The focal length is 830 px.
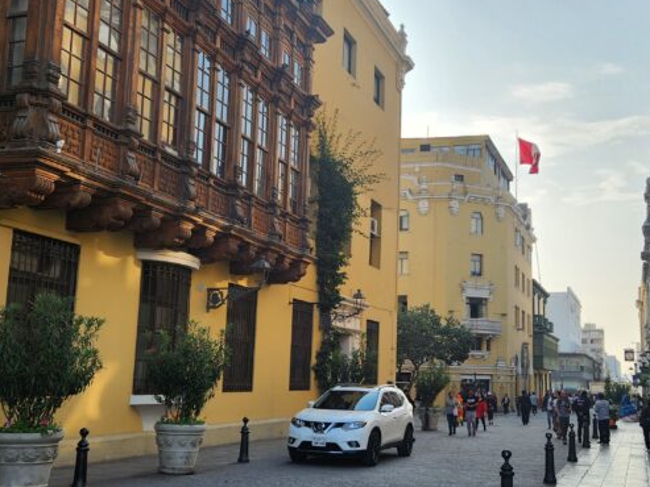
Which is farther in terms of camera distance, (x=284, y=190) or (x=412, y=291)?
(x=412, y=291)

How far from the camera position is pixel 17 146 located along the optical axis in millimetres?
12472

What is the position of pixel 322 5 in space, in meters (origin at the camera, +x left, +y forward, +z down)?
(0.07, 25.81, -7.41)

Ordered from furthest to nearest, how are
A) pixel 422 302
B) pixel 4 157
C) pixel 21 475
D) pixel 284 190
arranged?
1. pixel 422 302
2. pixel 284 190
3. pixel 4 157
4. pixel 21 475

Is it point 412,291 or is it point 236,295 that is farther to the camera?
point 412,291

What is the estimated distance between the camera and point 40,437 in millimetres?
10560

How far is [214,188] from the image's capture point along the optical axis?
18.0 metres

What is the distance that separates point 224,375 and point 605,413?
11.6 m

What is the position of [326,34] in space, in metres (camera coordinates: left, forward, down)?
(-0.05, 24.26, -6.12)

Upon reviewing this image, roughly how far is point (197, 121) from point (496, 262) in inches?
1870

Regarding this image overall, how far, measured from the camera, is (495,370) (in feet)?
200

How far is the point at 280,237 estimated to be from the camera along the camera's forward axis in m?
21.0

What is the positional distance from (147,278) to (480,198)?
158ft

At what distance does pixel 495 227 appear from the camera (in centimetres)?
6263

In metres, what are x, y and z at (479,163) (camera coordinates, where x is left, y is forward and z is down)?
(-11.83, 62.70, -6.12)

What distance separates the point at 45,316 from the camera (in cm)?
1081

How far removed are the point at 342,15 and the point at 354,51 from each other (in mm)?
1600

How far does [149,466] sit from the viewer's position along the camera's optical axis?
48.2ft

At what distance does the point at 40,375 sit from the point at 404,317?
42.3m

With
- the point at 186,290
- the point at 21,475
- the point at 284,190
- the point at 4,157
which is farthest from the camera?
the point at 284,190

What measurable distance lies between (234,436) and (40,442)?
9650mm

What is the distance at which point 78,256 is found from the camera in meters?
14.9
